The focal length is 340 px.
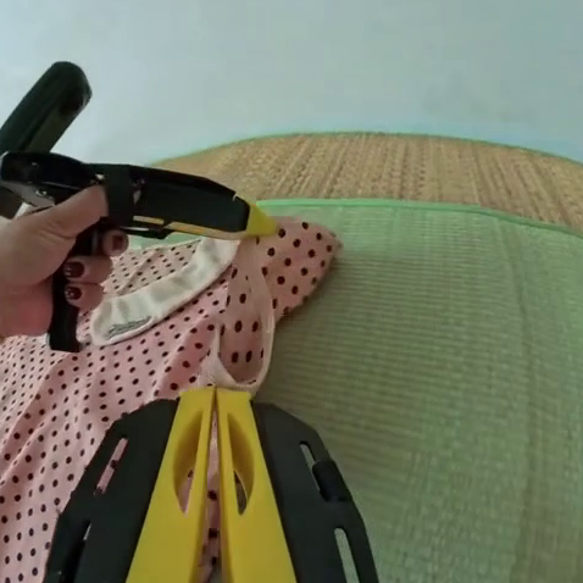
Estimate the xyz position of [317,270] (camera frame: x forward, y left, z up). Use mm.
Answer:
(334, -25, 21)

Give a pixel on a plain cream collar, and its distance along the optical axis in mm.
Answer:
(159, 294), 394 mm

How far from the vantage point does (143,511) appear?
5.8 centimetres

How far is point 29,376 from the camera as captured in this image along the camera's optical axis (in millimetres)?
337

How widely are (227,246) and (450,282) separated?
0.26m

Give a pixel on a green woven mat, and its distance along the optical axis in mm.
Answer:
(500, 416), 223 mm

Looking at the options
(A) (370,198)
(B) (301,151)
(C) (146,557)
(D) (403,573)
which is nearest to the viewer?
(C) (146,557)

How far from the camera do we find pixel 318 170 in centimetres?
59.0

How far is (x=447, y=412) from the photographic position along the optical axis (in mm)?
232

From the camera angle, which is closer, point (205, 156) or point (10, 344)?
point (10, 344)

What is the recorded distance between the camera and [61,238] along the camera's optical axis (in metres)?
0.16

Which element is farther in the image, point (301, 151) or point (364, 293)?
point (301, 151)

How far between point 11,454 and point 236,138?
2.616ft

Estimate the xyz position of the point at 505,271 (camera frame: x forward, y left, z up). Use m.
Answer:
(0.340, -0.226, 0.035)

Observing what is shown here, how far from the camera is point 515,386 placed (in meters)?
0.24

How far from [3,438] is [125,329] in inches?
7.53

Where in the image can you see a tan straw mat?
[549, 172]

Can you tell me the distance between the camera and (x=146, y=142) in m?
0.87

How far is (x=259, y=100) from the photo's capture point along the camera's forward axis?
73.9 centimetres

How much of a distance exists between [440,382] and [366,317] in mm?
90
